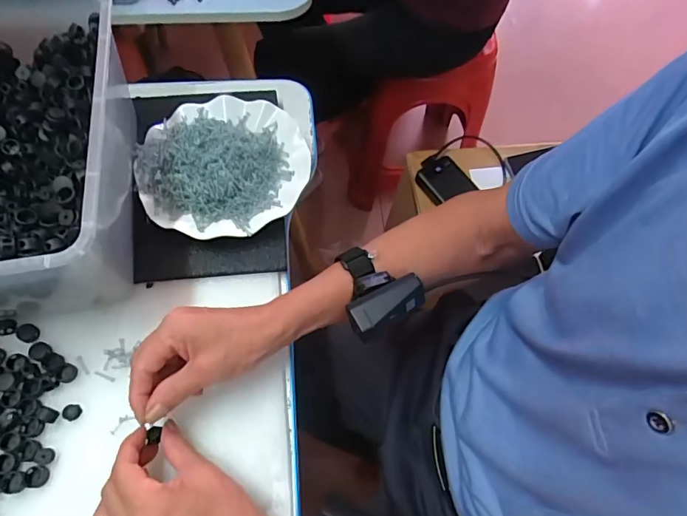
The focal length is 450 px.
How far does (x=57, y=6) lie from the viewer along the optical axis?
439mm

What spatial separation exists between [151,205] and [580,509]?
0.437 meters

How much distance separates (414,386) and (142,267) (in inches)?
13.13

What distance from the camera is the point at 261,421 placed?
41.1 cm

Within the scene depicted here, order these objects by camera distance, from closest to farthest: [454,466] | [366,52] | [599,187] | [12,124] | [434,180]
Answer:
1. [599,187]
2. [454,466]
3. [12,124]
4. [434,180]
5. [366,52]

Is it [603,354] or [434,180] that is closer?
[603,354]

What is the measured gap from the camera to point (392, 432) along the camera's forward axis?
0.520 meters

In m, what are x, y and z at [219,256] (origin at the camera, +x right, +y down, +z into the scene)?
(-0.129, -0.002, 0.468)

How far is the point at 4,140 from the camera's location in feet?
1.473

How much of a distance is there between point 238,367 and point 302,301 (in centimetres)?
7.7

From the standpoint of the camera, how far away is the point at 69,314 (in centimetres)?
43.4

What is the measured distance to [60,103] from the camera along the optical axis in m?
0.447

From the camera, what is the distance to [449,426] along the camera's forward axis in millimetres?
414

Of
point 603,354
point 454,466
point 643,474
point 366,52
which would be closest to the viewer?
point 643,474

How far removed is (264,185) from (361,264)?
15.5 centimetres

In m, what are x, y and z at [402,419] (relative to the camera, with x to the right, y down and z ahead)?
(0.069, 0.190, 0.527)

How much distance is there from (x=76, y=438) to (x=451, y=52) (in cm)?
85.2

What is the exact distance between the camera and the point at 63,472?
38.0 cm

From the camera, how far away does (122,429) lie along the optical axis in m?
0.399

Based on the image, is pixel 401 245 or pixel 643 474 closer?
pixel 643 474

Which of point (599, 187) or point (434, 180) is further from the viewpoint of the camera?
point (434, 180)

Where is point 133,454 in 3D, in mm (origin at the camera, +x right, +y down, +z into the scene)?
(-160, 150, 342)

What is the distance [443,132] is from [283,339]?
4.107ft
